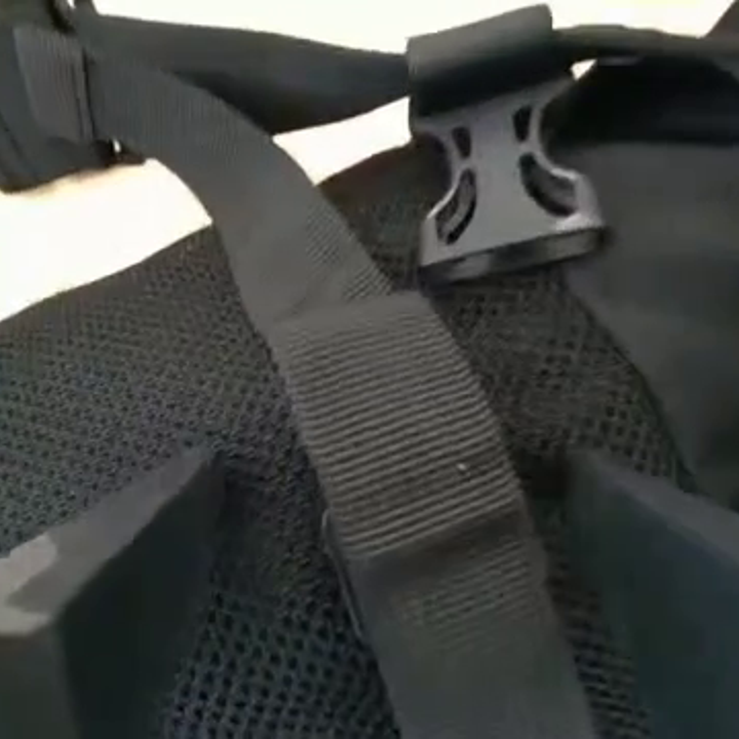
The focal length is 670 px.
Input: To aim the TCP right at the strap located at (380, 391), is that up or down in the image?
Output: up
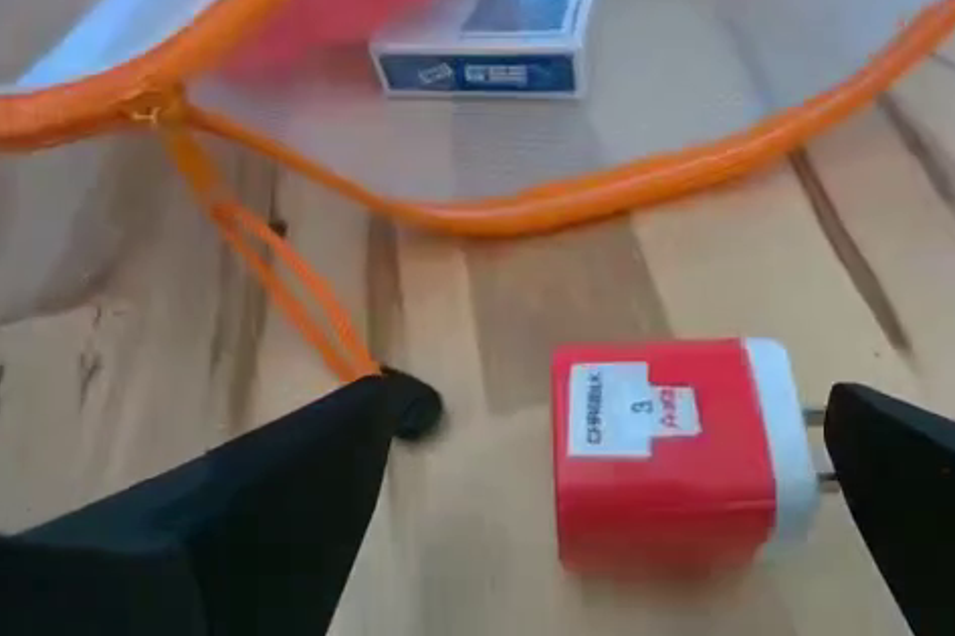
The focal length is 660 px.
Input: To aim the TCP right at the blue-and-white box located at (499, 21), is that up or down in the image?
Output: up
